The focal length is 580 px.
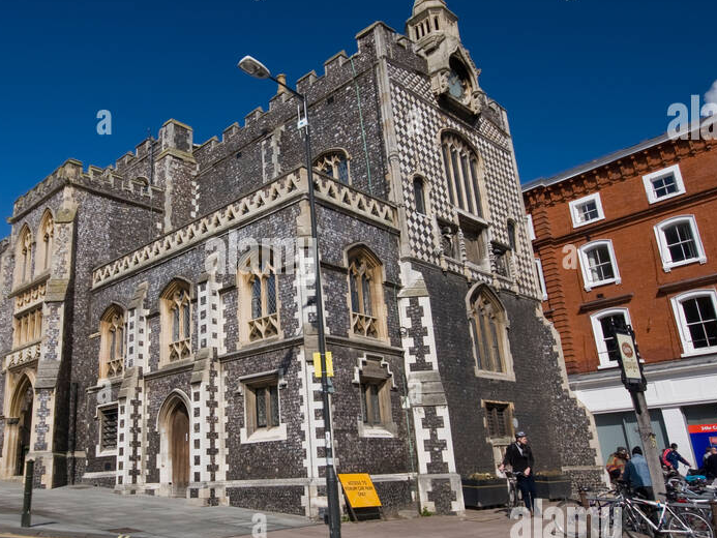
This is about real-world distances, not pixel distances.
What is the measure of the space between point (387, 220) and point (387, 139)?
10.5 feet

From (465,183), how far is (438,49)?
5.74 meters

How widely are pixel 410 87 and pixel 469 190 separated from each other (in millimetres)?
4772

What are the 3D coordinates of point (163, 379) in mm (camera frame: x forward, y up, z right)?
(18658, -3722, -6613)

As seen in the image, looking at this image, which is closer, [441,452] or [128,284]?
[441,452]

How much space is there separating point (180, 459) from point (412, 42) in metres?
18.6

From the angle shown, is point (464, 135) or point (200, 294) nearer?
point (200, 294)

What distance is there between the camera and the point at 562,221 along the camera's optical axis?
2979 cm

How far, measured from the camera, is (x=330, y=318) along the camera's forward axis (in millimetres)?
16319

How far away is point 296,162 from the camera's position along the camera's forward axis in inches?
892

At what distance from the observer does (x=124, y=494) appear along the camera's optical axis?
707 inches

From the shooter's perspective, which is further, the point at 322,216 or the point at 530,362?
the point at 530,362

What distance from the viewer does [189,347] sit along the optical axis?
18.7 metres

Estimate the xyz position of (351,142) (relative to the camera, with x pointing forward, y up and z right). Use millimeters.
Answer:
(22133, 4650, -441)

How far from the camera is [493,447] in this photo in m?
19.4

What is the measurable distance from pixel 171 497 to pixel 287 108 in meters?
15.4

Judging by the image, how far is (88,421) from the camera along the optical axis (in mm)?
20996

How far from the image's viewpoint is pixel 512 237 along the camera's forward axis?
25681 millimetres

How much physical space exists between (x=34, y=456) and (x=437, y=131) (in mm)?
19781

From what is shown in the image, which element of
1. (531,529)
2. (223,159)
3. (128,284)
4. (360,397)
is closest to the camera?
(531,529)

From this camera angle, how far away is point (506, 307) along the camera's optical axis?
2312cm

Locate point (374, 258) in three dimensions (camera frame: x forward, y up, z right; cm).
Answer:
(1862, 31, 35)

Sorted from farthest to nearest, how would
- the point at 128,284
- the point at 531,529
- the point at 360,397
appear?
the point at 128,284, the point at 360,397, the point at 531,529
